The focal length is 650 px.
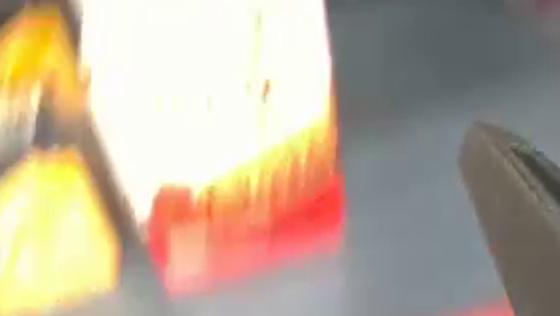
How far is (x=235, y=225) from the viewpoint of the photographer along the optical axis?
0.322 m

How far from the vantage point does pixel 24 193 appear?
0.295 meters

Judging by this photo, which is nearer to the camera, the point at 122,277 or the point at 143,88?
the point at 143,88

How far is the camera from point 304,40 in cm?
27.1

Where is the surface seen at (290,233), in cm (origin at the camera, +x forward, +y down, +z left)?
(33.6, 3.8, -0.4)

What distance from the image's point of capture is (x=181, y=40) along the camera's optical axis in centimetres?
25.7

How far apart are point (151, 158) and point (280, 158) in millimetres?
60

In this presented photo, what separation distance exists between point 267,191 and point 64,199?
0.098m

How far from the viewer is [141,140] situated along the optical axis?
0.915 ft

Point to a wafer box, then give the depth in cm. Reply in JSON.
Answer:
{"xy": [215, 88], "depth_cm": 27.3}

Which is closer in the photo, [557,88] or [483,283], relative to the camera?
[483,283]

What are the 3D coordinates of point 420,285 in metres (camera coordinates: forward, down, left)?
(0.316, 0.059, -0.062)

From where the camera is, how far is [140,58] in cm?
25.7

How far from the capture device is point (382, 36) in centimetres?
47.2

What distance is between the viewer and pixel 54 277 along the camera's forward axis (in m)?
0.316

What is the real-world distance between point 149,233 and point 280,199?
0.066m

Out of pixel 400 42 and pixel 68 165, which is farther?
pixel 400 42

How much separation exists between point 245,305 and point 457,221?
11.3cm
